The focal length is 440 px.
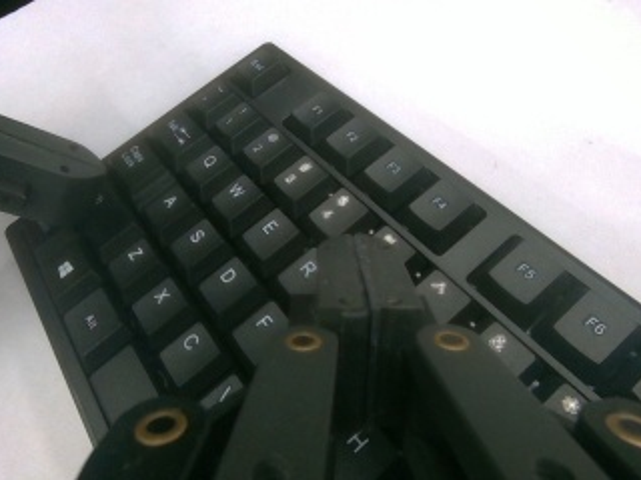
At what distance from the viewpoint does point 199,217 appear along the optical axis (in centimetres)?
13.9

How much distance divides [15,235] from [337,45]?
15.6 cm

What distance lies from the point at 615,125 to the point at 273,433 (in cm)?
16.4

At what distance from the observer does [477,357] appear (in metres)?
0.065

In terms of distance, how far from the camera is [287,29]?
21.6 centimetres

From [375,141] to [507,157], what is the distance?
5.1 centimetres

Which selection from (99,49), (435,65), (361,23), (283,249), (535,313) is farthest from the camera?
(99,49)

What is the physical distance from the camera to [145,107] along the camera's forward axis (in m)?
0.204

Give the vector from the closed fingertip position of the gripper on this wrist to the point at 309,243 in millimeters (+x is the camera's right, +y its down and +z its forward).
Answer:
(-10, -6, 16)

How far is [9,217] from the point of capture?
7.11 inches

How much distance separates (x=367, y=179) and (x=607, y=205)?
0.257ft

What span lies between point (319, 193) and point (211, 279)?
0.137 feet

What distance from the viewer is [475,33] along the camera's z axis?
0.191 metres

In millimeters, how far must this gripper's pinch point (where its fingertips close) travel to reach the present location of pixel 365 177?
34

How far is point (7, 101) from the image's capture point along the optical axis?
0.740 feet

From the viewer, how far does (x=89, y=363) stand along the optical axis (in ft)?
0.403

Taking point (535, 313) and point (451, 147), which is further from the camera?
point (451, 147)

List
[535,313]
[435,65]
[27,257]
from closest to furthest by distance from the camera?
1. [535,313]
2. [27,257]
3. [435,65]

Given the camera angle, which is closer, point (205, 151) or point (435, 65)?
point (205, 151)

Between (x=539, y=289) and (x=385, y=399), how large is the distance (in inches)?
2.10

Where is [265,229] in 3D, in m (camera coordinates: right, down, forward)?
(-0.017, -0.003, 0.131)

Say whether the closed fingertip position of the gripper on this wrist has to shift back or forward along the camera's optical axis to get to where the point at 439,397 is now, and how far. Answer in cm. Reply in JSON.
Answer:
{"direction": "back", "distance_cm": 5.3}

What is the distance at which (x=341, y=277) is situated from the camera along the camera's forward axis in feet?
0.280

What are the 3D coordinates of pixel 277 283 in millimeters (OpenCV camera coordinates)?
(-12, 12, 122)

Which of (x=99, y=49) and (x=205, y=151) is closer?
(x=205, y=151)

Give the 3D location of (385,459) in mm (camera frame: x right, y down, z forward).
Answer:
(12, 40, 80)

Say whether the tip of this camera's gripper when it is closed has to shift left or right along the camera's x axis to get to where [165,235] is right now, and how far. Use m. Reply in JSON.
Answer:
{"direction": "left", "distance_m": 0.057}
